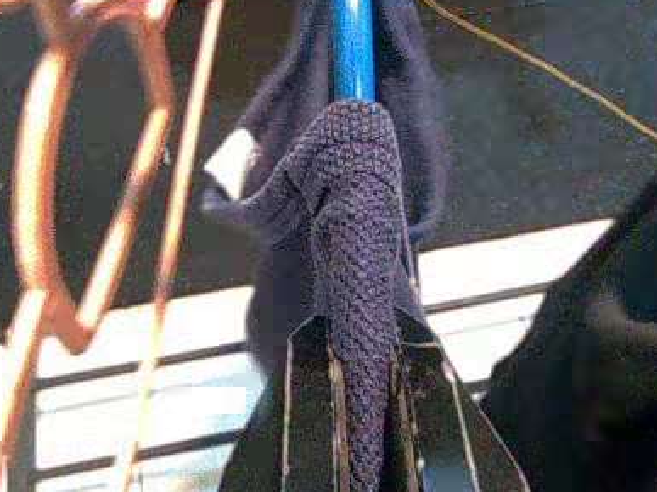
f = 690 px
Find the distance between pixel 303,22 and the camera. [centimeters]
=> Approximately 14.9 cm.
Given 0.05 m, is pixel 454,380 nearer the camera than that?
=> No
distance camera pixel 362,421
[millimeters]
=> Close to 81 mm.
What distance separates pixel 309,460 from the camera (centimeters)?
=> It's roughly 7.1 cm from the lens.
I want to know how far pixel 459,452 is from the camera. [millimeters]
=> Maybe 73 mm.
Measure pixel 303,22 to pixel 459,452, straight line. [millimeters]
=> Looks like 105 mm.
